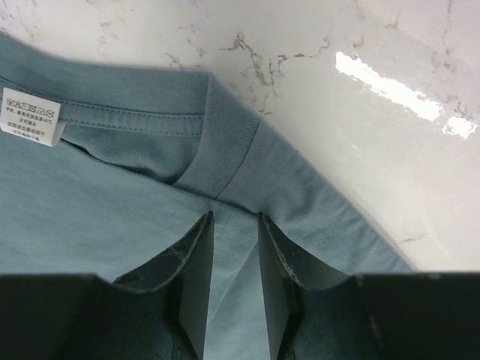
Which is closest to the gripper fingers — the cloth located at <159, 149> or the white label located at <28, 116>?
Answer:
It's the cloth.
